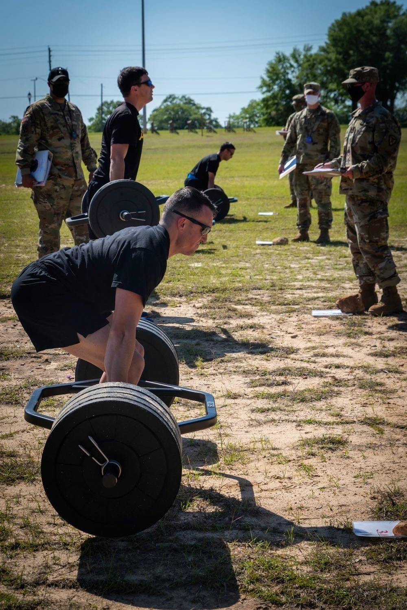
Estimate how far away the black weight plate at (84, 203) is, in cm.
719.5
